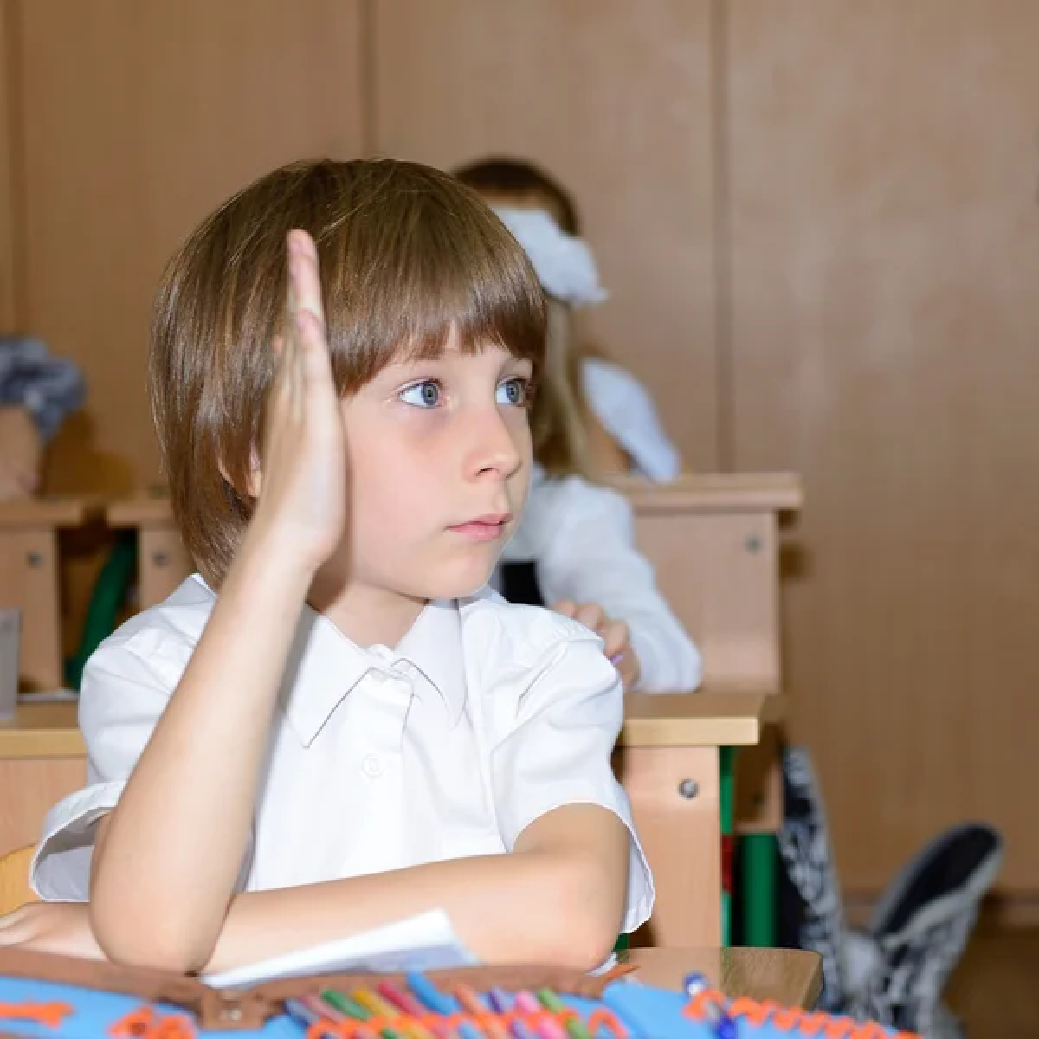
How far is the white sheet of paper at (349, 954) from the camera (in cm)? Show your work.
Opposite edges: (202, 980), (468, 949)
Actual size: about 10.8 cm
Size in pixels = sqrt((468 - 202)^2 + (980 - 949)^2) = 268 px
Focal length: about 3370 px
Depth = focal length * actual size / size in pixels = 3370 * 10.8 / 268 = 135.8 cm
